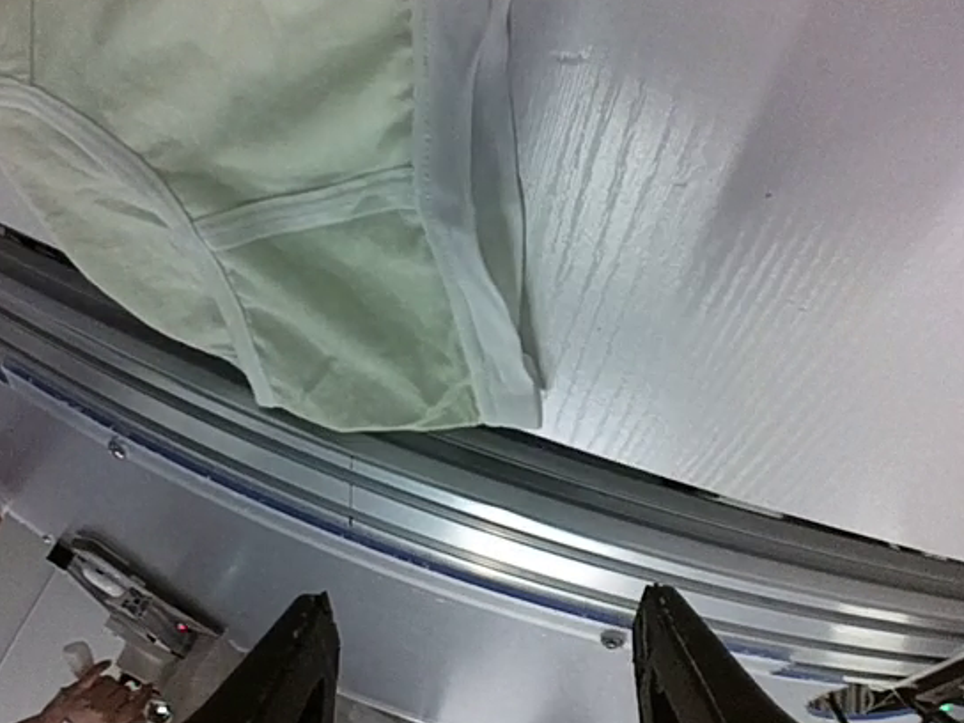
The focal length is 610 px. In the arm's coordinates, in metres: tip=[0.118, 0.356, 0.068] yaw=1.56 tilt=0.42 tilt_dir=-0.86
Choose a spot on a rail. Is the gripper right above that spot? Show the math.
Rail: at (465, 507)
Going straight down, the gripper lands at: (579, 326)
Gap right in the image: about -0.029 m
Gap up in the image: about -0.081 m
Image right, in the arm's axes = (cos(yaw), sin(yaw)) = (cos(1.56), sin(1.56)) = (0.011, 1.000)
Image up, in the arm's axes = (-sin(yaw), cos(yaw)) = (-1.000, 0.011)
Move = gap right * image right + gap up * image up = -0.029 * (0.011, 1.000) + (-0.081) * (-1.000, 0.011) = (0.081, -0.030) m
Goal = tip + move = (0.118, 0.356) + (0.081, -0.030) = (0.199, 0.326) m
Distance to move = sqrt(0.081^2 + (-0.030)^2) = 0.086 m
Lined up (within 0.02 m)? 0.086 >= 0.02, so no
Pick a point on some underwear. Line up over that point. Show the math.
Underwear: at (236, 119)
Going straight down, the gripper lands at: (579, 326)
Gap right in the image: about -0.087 m
Gap up in the image: about 0.047 m
Image right, in the arm's axes = (cos(yaw), sin(yaw)) = (cos(1.56), sin(1.56)) = (0.011, 1.000)
Image up, in the arm's axes = (-sin(yaw), cos(yaw)) = (-1.000, 0.011)
Move = gap right * image right + gap up * image up = -0.087 * (0.011, 1.000) + 0.047 * (-1.000, 0.011) = (-0.048, -0.086) m
Goal = tip + move = (0.118, 0.356) + (-0.048, -0.086) = (0.070, 0.270) m
Distance to move = sqrt((-0.048)^2 + (-0.086)^2) = 0.098 m
Lined up already (within 0.02 m)? 0.098 >= 0.02, so no
